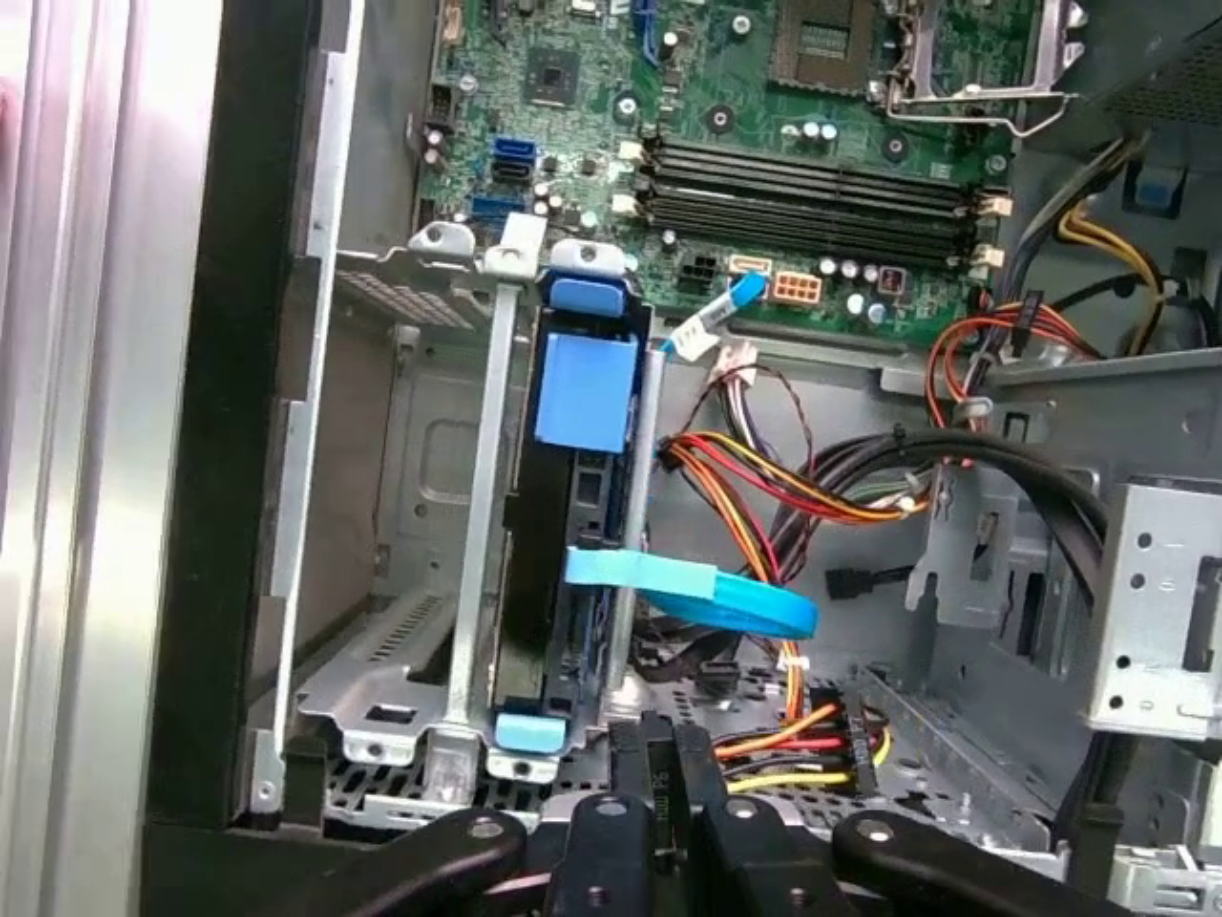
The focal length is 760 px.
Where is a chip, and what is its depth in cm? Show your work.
Position in the image: (554, 67)
Endpoints: (551, 48), (551, 104)
Size in pixels = 104 − 48 = 56 px
Actual size ≈ 2.3 cm
Distance = focal length × actual size ÷ size in pixels = 760 × 2.3 ÷ 56 = 31.2 cm
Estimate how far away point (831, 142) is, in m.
0.32
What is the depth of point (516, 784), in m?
0.19
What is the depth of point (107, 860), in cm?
35.1
